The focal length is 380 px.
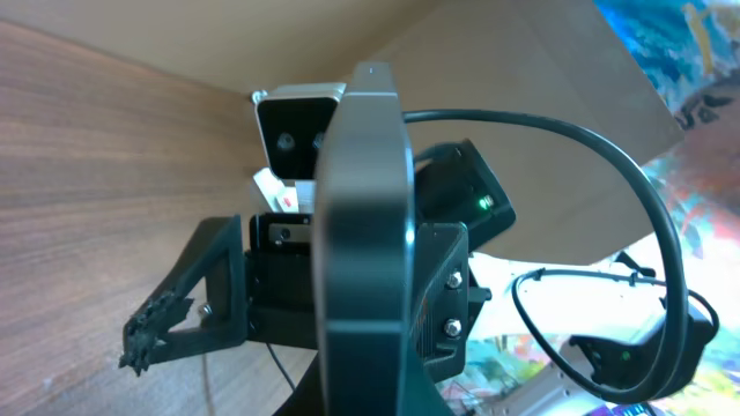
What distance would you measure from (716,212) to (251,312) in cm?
273.5

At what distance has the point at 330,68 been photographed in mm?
982

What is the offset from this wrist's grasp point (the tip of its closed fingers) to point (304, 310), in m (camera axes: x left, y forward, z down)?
(0.033, 0.097, 0.018)

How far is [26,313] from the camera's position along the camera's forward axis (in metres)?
0.277

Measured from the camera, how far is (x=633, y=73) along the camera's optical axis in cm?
86.3

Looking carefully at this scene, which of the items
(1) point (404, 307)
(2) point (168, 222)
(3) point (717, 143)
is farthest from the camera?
(3) point (717, 143)

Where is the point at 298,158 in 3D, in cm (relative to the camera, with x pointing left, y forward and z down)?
(3.5, 18.2, -2.4)

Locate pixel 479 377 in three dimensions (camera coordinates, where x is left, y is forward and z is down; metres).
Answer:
(-0.649, 2.231, 1.007)

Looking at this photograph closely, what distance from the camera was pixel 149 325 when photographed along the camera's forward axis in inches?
5.28

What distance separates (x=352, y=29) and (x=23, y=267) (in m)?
0.767

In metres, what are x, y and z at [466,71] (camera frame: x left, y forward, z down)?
(-0.246, 0.959, -0.355)

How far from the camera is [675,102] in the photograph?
2.053 metres

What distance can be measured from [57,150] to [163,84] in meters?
0.268

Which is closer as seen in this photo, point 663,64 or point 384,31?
point 384,31

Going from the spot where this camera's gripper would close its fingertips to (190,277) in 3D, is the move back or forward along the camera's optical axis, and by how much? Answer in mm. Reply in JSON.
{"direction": "forward", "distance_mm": 57}

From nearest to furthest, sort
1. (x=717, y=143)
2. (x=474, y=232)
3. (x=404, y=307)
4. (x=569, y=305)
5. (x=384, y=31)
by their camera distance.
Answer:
1. (x=404, y=307)
2. (x=474, y=232)
3. (x=569, y=305)
4. (x=384, y=31)
5. (x=717, y=143)

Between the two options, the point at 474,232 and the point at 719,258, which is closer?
the point at 474,232

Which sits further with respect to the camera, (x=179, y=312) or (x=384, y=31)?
(x=384, y=31)

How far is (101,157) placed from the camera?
41.6 cm

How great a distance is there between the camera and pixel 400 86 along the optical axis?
3.313ft

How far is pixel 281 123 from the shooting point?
0.173m

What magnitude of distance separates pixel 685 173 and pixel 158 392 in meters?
2.654

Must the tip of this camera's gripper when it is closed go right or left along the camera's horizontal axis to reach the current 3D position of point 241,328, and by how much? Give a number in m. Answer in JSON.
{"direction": "left", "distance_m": 0.064}

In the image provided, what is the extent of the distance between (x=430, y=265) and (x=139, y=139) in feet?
1.586

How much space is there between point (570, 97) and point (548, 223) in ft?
1.024

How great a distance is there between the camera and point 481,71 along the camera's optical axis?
94.9 cm

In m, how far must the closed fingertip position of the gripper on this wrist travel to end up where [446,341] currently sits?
0.079
